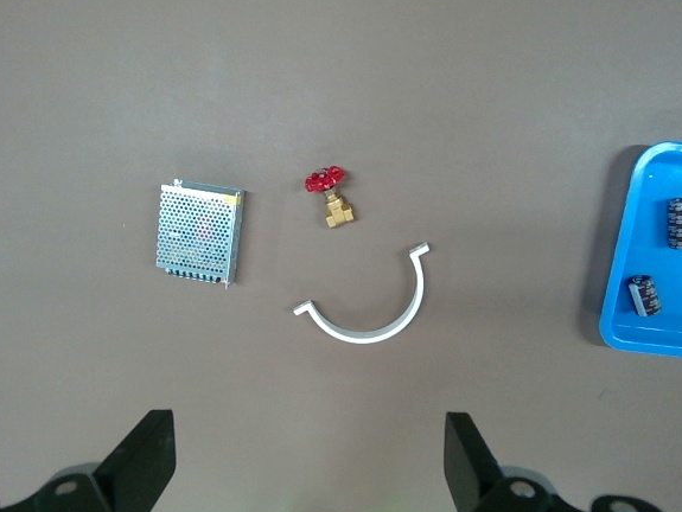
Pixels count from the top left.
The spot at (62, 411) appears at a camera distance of 70.0 centimetres.
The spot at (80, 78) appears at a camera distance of 60.3 centimetres.
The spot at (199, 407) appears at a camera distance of 68.3 centimetres.
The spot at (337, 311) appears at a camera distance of 64.0 centimetres.
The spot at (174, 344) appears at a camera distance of 66.6 centimetres.
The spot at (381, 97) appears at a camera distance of 58.3 centimetres.
